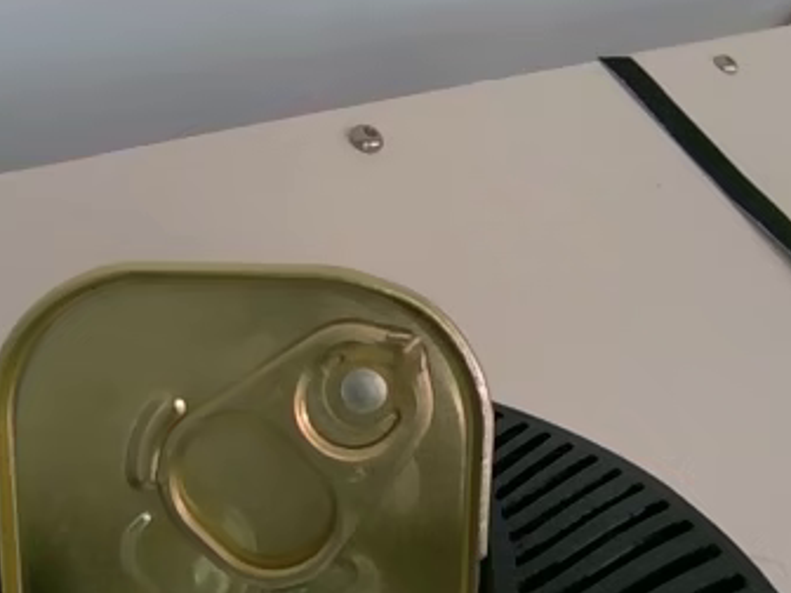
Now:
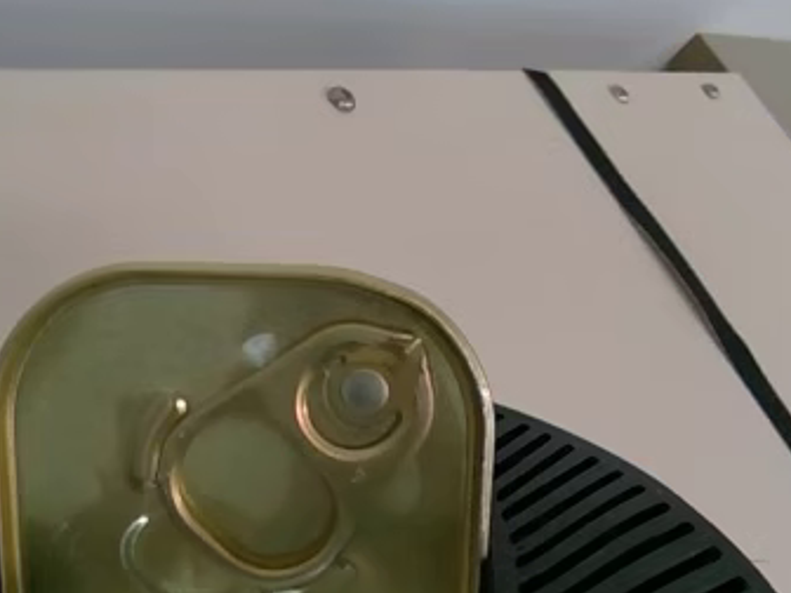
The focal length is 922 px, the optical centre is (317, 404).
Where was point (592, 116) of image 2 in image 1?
[689, 97]
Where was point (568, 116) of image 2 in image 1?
[658, 103]
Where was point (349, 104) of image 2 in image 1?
[376, 143]
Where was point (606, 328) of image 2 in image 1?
[719, 357]
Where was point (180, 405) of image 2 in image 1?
moved
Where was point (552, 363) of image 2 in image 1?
[648, 415]
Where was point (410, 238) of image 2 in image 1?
[457, 289]
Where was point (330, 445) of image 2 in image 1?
moved
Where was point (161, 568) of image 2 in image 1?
moved
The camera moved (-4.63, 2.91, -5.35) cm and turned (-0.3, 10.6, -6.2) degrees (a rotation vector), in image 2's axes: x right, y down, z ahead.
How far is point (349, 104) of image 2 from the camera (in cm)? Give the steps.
Same point in image 1: (376, 143)
Lens distortion: small
Corrected for the turn = (376, 143) rotated by (0.3, -10.6, 6.2) degrees = (233, 136)
Parallax in x = 233 - 349 = -116 px
Pixels from centre = 233 - 317 = -84 px
Depth = (focal length × move right - pixels from centre × move ahead) / parallax = (922 × (-4.63) - (-84) × (-5.35)) / (-116) = (-4268.86 - 449.4) / (-116) = -4718.26 / (-116) = 40.7 cm
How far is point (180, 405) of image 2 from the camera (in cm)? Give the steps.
Same point in image 1: it moved, so can't triangulate
Depth ≈ 10.2 cm
